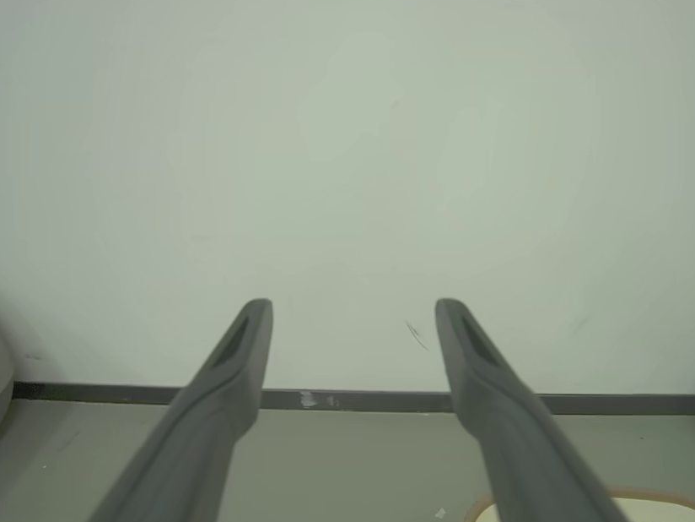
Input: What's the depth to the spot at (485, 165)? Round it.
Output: around 51cm
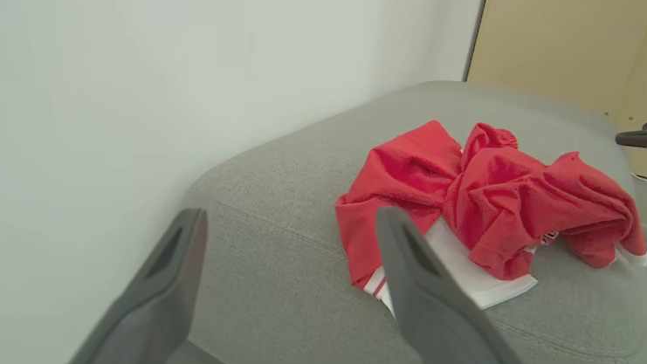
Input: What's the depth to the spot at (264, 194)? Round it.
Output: around 50cm
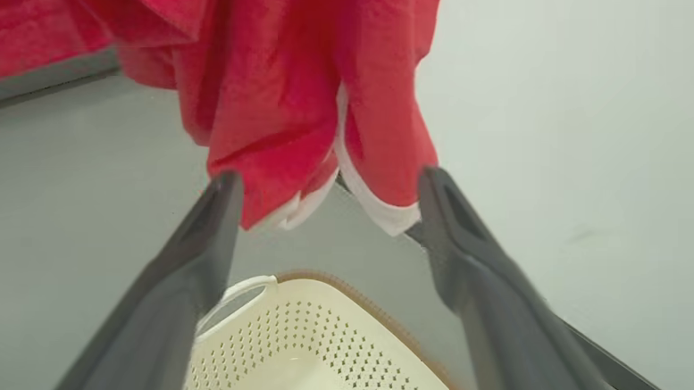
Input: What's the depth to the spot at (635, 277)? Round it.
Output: around 54cm
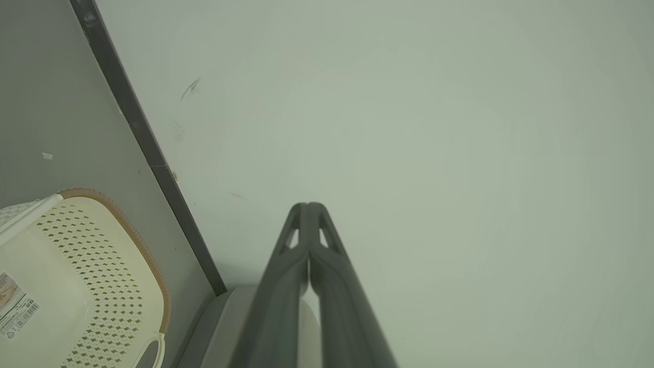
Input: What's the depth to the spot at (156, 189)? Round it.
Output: around 63cm
